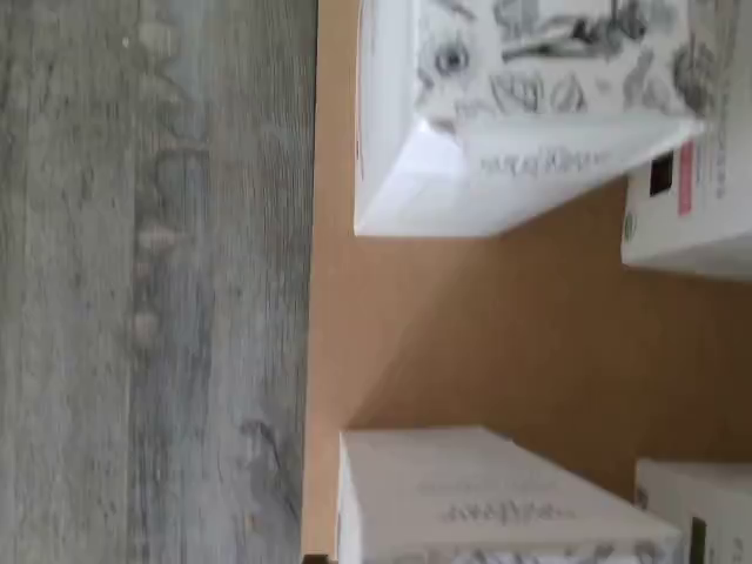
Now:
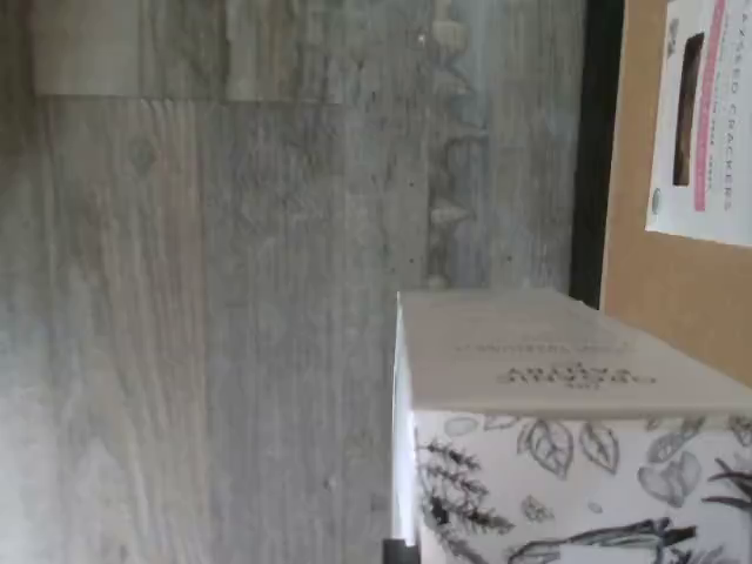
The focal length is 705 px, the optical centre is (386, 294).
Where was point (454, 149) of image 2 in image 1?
[163, 161]
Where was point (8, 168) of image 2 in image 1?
out of view
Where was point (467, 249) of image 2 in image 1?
[183, 279]
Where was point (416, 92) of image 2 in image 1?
[115, 94]
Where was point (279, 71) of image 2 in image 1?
out of view
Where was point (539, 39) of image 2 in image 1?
[261, 41]
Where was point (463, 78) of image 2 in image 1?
[172, 80]
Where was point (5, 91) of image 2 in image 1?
out of view
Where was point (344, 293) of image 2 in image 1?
[23, 334]
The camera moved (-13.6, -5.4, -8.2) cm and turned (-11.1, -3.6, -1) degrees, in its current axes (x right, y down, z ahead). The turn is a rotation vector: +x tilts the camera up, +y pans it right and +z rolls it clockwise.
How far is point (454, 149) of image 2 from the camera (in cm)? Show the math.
In image 1: (163, 161)
Lens distortion: small
With the camera's turn undone = (163, 161) rotated by (11.1, 3.6, 1) degrees = (203, 12)
Shift in x = 203 - 454 = -251 px
Pixels from centre = 203 - 386 = -183 px
Depth = (focal length * move right - pixels from centre * move ahead) / shift = (705 * (-13.6) - (-183) * (-8.2)) / (-251) = (-9588 - 1500.6) / (-251) = -11088.6 / (-251) = 44.2 cm
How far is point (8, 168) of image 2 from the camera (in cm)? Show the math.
In image 1: out of view, so can't triangulate
Depth: about 43.2 cm
